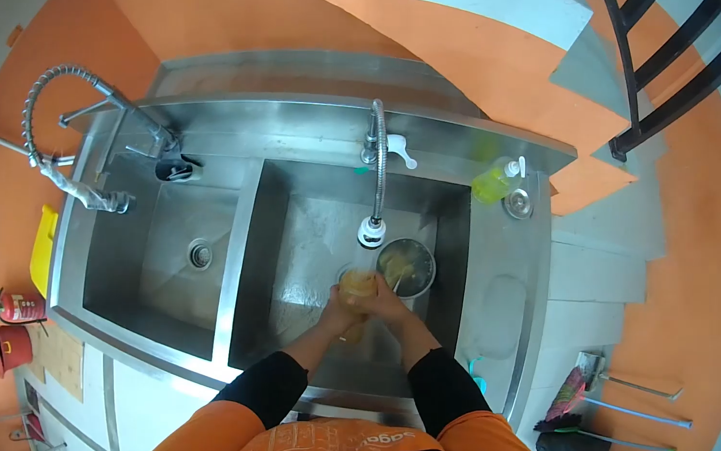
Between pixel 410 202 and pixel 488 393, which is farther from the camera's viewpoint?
pixel 410 202

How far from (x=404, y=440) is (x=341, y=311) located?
0.367 m

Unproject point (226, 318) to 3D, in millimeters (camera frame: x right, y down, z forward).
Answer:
(-299, 212, 596)

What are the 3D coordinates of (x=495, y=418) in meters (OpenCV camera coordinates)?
(0.197, 0.265, 0.317)

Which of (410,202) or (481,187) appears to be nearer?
(481,187)

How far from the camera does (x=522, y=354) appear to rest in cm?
58.1

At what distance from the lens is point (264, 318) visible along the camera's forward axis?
0.838m

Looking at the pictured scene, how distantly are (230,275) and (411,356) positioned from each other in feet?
1.383

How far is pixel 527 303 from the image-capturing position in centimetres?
60.8

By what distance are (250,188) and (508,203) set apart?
2.040 feet

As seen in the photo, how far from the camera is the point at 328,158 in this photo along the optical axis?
2.241ft

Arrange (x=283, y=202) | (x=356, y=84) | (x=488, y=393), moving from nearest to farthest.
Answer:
1. (x=488, y=393)
2. (x=283, y=202)
3. (x=356, y=84)

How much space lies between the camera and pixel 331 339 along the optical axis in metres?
0.545

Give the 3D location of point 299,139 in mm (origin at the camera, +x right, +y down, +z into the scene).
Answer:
(-145, -210, 687)

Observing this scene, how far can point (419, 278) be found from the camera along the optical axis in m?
0.886

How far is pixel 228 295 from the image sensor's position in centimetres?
60.7

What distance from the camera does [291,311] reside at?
0.891 m

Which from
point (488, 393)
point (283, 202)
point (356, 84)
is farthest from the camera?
point (356, 84)

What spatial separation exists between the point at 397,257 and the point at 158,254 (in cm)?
87.0

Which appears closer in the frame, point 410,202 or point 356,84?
point 410,202

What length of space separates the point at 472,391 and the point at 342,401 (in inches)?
11.69

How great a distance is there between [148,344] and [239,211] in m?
0.437

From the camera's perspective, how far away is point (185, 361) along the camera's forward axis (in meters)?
0.566
